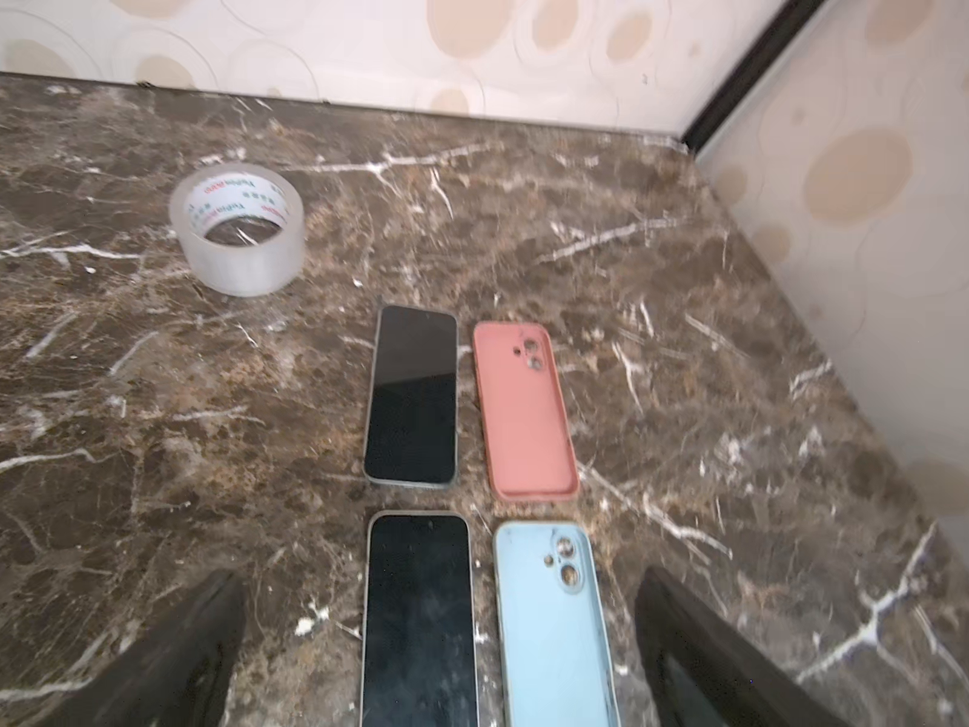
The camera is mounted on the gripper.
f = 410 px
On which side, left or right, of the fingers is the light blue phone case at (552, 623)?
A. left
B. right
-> B
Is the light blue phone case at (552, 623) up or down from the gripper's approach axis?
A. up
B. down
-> B
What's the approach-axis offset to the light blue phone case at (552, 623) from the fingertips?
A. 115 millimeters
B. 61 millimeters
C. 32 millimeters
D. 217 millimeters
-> A
